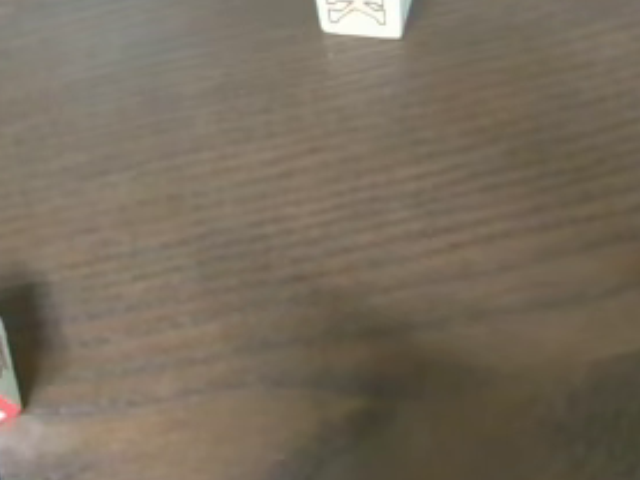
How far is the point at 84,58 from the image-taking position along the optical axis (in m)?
0.269

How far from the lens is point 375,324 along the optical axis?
0.205 m

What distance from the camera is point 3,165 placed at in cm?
25.0

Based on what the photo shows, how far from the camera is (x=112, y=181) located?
24.1 cm

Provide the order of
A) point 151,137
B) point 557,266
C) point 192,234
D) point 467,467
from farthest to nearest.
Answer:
point 151,137, point 192,234, point 557,266, point 467,467

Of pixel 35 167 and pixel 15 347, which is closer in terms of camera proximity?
pixel 15 347

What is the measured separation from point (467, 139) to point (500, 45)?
1.59 inches

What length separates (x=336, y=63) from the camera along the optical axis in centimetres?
25.1

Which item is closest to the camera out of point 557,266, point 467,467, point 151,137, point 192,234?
point 467,467

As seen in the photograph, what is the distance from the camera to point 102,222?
9.20 inches

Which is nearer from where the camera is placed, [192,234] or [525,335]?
[525,335]

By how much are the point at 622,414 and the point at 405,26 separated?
144 mm

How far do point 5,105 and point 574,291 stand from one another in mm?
199

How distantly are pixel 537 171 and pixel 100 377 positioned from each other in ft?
0.452

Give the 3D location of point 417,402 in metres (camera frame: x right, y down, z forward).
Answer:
(0.025, 0.041, 0.193)

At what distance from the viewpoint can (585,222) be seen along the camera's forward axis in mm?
210

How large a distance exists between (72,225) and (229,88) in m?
0.068

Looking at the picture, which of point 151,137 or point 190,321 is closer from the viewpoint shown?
point 190,321

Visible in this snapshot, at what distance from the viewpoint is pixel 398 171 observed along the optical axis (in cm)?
22.7

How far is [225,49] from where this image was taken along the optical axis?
0.261 meters

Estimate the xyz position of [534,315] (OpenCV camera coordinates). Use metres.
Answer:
(0.058, 0.020, 0.199)

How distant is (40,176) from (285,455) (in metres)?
0.124

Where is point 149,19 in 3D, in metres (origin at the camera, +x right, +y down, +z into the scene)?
(-0.063, -0.081, 0.275)
